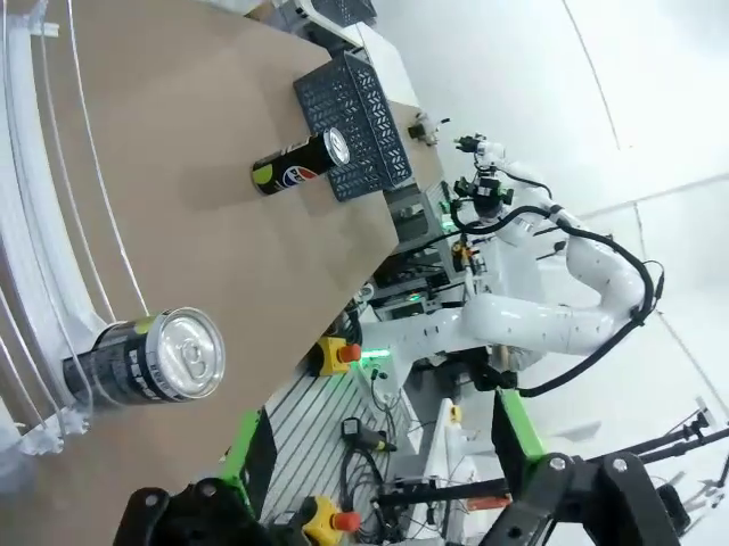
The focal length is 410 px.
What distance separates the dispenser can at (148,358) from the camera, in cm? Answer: 20.4 cm
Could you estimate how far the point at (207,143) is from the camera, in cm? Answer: 49.4 cm
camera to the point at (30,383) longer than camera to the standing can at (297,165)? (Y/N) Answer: N
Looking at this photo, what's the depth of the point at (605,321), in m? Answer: 0.800 m
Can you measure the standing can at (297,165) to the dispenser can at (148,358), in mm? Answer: 419 mm
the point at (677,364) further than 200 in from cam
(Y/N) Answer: N
